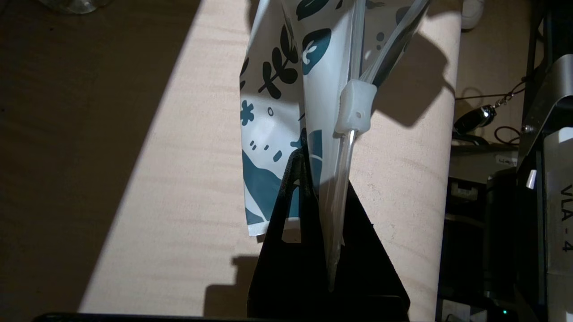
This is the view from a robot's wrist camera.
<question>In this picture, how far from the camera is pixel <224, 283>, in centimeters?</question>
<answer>About 17.0 cm</answer>
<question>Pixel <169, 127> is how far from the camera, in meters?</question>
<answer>About 0.199 m</answer>
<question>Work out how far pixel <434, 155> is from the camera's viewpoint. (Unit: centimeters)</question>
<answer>About 19.4 cm</answer>
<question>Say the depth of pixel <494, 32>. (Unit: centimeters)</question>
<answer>About 113.9 cm</answer>
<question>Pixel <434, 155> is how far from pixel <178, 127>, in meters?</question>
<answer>About 0.174 m</answer>
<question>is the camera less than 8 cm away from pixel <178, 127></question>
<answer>No</answer>
